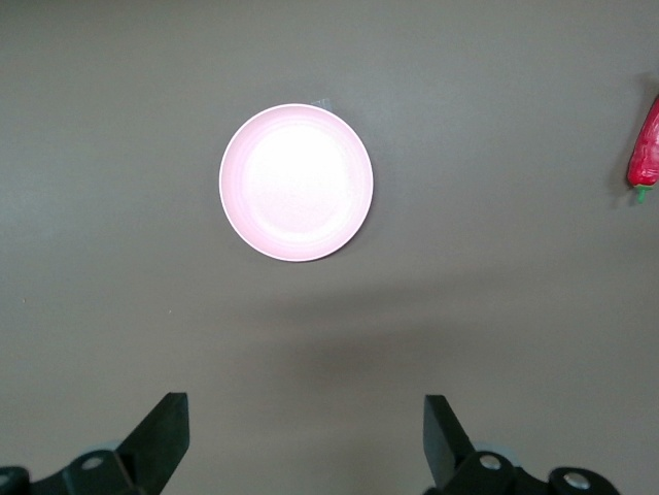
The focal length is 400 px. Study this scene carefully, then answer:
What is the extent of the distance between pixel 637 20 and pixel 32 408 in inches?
38.42

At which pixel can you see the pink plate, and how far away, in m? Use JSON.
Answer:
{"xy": [297, 183], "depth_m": 0.519}

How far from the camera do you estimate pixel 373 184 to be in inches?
20.51

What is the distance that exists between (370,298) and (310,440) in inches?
8.95

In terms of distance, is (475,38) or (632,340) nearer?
(475,38)

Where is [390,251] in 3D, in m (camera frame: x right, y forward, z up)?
(0.077, 0.530, 0.001)

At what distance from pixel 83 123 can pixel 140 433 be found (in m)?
0.56

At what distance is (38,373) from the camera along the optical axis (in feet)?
1.95

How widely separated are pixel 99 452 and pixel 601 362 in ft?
1.98

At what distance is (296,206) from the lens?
0.52 meters

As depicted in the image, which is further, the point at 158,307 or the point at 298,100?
the point at 158,307

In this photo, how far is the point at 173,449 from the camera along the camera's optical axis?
13.6 centimetres

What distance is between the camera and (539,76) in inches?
19.29

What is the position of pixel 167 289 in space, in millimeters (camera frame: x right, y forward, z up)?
(-233, 560, -52)

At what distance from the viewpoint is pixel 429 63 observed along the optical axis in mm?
497

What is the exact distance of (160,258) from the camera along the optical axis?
555 millimetres

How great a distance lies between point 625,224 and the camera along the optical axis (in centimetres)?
50.4
